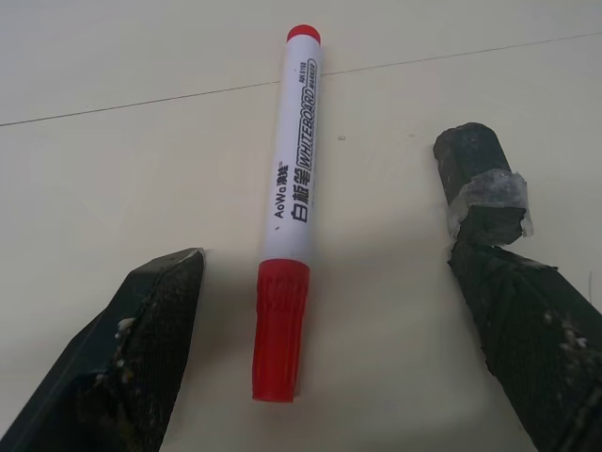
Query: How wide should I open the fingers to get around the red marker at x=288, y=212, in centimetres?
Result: 1.2 cm
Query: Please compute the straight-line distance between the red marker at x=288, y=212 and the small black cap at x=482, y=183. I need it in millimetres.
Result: 51 mm
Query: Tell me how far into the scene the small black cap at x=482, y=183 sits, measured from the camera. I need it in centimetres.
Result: 9.5 cm
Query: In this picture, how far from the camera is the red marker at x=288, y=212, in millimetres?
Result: 100 mm
